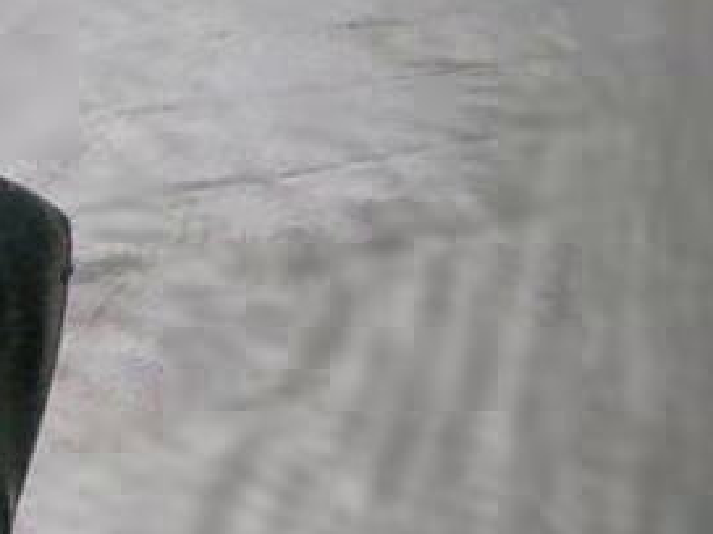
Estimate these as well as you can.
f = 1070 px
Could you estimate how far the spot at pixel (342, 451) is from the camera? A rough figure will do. 57 cm
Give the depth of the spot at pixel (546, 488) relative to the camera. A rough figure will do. 57 cm
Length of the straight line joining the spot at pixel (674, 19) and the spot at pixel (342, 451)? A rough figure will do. 67 cm
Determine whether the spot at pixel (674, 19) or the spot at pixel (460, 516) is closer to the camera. the spot at pixel (460, 516)
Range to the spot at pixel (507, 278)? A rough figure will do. 70 cm
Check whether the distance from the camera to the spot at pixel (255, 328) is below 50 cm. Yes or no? no
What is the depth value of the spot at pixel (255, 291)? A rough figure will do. 65 cm
